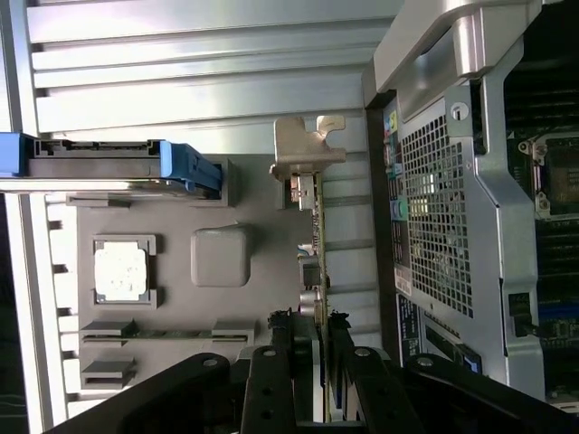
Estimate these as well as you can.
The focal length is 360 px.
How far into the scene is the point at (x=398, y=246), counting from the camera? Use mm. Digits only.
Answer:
294
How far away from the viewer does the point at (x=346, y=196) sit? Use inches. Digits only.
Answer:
13
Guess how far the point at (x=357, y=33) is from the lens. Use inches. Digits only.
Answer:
13
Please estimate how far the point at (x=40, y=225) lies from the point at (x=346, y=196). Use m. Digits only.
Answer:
0.28
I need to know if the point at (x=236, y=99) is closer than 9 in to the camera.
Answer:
no
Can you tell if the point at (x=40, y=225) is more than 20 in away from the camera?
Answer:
no
